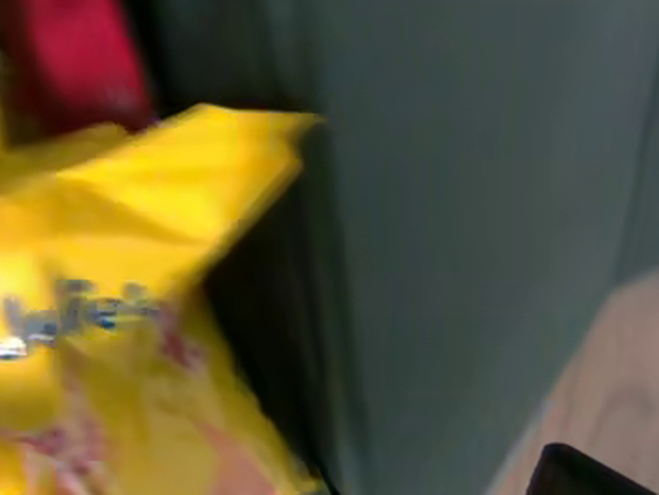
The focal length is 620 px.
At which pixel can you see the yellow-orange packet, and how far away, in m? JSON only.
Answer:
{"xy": [68, 312], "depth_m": 0.072}

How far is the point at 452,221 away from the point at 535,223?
5.7 cm

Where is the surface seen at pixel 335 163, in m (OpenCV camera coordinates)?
(0.000, -0.011, 0.085)

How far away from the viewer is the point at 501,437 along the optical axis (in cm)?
21.2

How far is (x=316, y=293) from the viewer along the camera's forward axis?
0.098 metres

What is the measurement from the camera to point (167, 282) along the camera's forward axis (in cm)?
7.6

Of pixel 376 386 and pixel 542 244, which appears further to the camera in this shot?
pixel 542 244

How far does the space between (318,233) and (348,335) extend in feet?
0.073

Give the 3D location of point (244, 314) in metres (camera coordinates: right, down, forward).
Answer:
(-0.017, 0.013, 0.118)

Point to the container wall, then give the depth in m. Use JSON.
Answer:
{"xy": [463, 142], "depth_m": 0.118}

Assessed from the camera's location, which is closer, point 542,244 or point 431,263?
point 431,263

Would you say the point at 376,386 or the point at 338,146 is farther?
the point at 376,386

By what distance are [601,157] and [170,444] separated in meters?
0.164

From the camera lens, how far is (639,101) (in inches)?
8.84

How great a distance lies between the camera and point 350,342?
0.346 feet

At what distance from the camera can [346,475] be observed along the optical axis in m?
0.126

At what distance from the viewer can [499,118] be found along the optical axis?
0.130 meters

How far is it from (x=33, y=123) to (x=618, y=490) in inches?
4.11

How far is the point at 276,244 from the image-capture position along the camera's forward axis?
0.097 m
